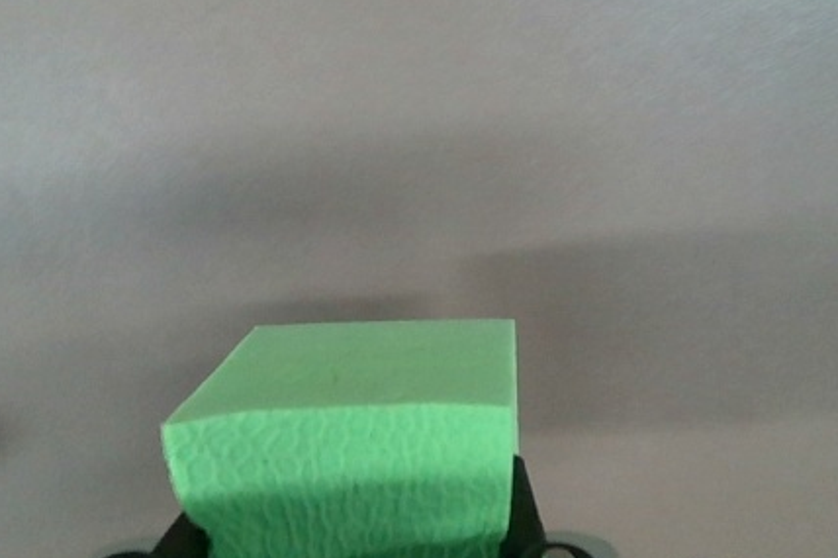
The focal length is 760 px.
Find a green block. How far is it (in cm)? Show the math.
Position in the image: (339, 459)
Edge pixels: (181, 500), (508, 500)
Apparent size = 508 - 181 = 327 px
Real size ≈ 5.4 cm
Distance from the camera = focal length * real size / apparent size = 760 * 5.4 / 327 = 12.6 cm
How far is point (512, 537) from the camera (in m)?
0.124
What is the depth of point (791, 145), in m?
0.227
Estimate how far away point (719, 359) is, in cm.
24.0
